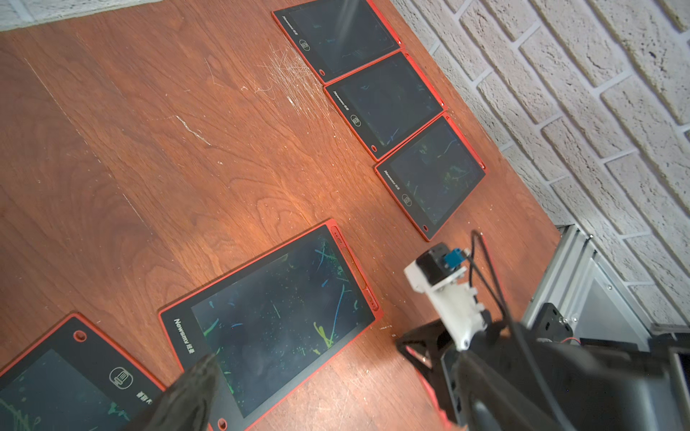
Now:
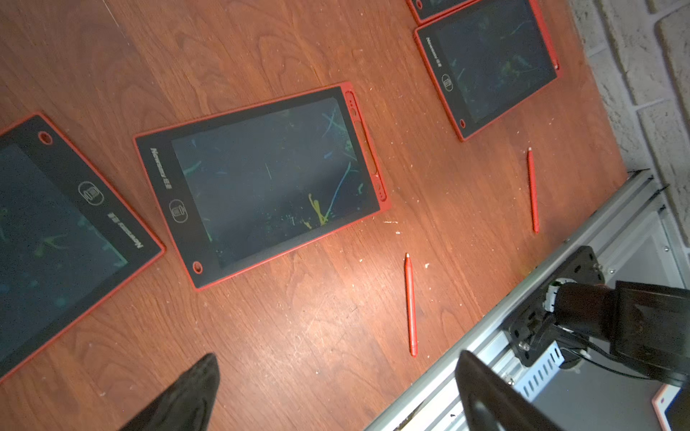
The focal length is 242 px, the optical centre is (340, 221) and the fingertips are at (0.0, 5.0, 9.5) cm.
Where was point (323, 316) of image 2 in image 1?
out of view
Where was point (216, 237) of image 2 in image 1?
[237, 388]
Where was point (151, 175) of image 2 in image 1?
[175, 343]
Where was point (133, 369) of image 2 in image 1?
out of view
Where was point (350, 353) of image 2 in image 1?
out of view
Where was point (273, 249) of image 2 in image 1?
[289, 384]
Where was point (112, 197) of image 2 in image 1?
[140, 376]
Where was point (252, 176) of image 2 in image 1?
[263, 320]
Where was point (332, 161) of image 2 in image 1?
[329, 288]
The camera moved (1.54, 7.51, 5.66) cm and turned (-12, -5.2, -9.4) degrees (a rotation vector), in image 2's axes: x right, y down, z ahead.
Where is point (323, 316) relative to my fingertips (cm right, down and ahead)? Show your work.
In image 1: out of view, so can't triangulate
Depth ≈ 26.6 cm
Right of the camera ≈ -1.8 cm
Down from the camera ≈ 9.8 cm
Offset = (right, down, depth) - fingertips = (-1.8, 9.8, 26.6) - (0.0, 5.0, 9.5) = (-1.8, 4.8, 17.1) cm
Between the fingers? no
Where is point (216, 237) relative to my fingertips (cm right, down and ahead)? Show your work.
In image 1: (237, 388)
Lens distortion: small, but non-square pixels can throw off triangulation
Depth ≈ 23.7 cm
Right of the camera = (x - centre x) * depth / focal length = (216 - 340) * 23.7 / 242 = -12.1 cm
Down from the camera = (y - centre y) * depth / focal length = (237 - 221) * 23.7 / 242 = 1.6 cm
Offset = (right, down, depth) - fingertips = (-12.1, 1.6, 23.7) - (0.0, 5.0, 9.5) = (-12.1, -3.4, 14.2) cm
Between the fingers? no
